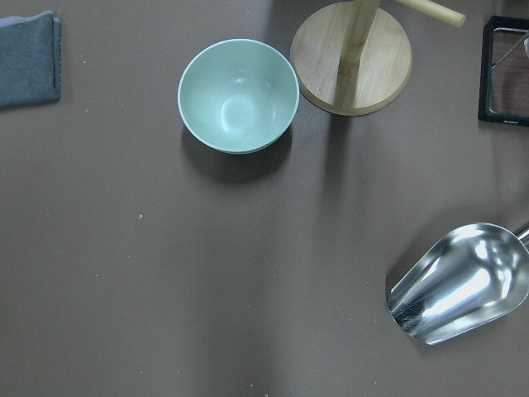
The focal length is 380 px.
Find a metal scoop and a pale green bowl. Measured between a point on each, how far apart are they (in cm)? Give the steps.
Metal scoop: at (459, 285), depth ~ 40.9 cm
Pale green bowl: at (238, 94), depth ~ 46.8 cm
Gap in the image plane ~ 32.6 cm
Depth gap = 46.8 - 40.9 = 5.9 cm
Straight-line distance = sqrt(gap in the image plane**2 + depth gap**2) = sqrt(32.6**2 + 5.9**2) = 33.1 cm
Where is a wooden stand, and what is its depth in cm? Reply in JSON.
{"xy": [351, 54], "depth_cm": 44.6}
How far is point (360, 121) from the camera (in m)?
0.47
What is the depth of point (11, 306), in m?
0.44
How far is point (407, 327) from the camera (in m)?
0.41
